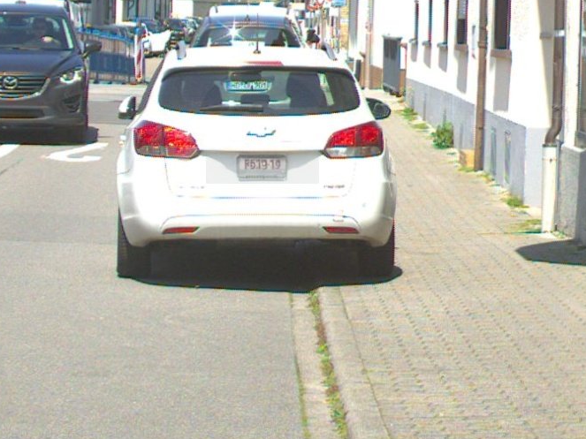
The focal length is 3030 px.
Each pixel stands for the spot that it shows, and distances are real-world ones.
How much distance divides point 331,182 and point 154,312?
1819 mm

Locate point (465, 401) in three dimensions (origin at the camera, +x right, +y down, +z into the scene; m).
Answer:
(0.75, 0.78, 13.13)

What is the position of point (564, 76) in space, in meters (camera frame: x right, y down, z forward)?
(2.44, -1.28, 27.21)

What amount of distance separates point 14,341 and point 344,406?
2.74 metres

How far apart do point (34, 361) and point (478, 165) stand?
18939 mm

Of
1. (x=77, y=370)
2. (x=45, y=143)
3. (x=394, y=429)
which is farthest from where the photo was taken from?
(x=45, y=143)

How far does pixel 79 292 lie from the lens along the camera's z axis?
18.5m

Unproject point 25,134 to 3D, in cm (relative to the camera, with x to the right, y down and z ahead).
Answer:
(-335, -106, 3822)

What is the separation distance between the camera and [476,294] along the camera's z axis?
18567 millimetres

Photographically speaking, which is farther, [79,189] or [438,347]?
[79,189]

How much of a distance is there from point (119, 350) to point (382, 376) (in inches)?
68.5

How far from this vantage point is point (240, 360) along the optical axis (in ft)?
49.6

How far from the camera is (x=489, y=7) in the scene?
120ft

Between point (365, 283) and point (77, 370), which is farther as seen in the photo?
point (365, 283)

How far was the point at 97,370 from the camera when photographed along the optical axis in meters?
14.5

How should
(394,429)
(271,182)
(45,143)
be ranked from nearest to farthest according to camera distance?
1. (394,429)
2. (271,182)
3. (45,143)

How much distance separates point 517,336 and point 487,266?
4880 mm

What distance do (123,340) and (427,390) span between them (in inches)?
110

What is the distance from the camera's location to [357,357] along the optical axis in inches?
608

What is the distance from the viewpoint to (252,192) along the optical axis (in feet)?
61.5

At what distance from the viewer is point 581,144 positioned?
27266 millimetres

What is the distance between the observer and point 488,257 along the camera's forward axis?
21385 millimetres

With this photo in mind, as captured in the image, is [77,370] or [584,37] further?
[584,37]
